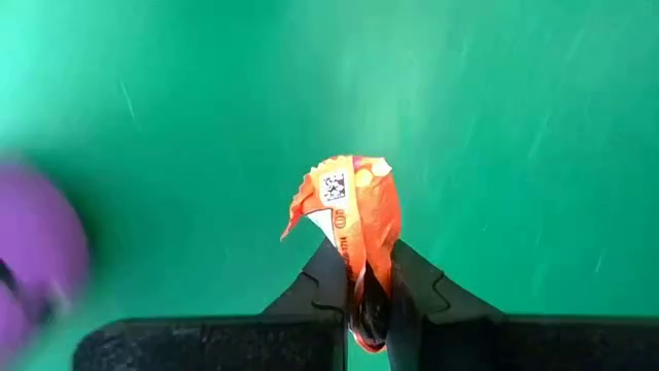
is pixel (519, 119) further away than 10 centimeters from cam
Yes.
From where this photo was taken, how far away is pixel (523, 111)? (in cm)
That's 22.0 centimeters.
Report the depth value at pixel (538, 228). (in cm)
Somewhere near 23.5 centimeters.
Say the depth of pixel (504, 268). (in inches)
I'd say 9.4 inches.
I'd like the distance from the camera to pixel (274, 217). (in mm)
Estimated at 219 millimeters.
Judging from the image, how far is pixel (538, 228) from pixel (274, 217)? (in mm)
Straight line: 185 millimeters.
